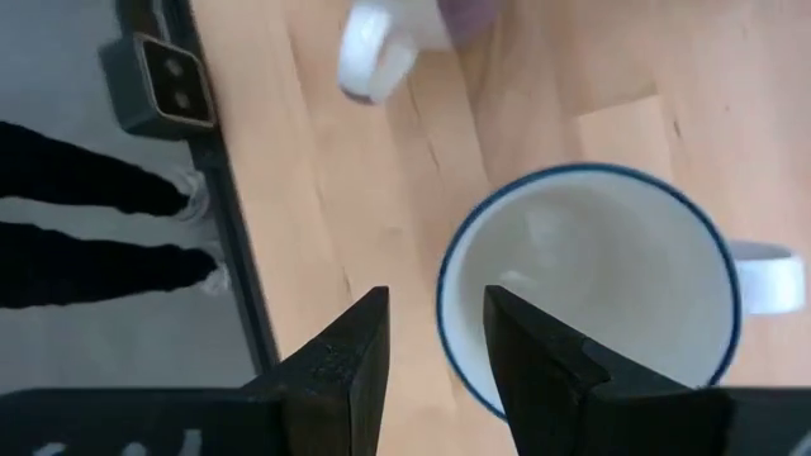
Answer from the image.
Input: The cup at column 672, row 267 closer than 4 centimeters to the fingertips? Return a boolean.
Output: false
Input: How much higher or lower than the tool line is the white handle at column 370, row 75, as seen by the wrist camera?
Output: In the eye-in-hand camera, the up/down gap between the gripper's aim and the white handle at column 370, row 75 is 5.6 centimeters up.
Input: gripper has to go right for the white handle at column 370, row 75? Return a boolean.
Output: false
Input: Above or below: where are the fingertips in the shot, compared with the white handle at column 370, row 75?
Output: In the shot, the fingertips are below the white handle at column 370, row 75.
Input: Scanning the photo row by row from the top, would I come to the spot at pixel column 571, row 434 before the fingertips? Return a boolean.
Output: False.
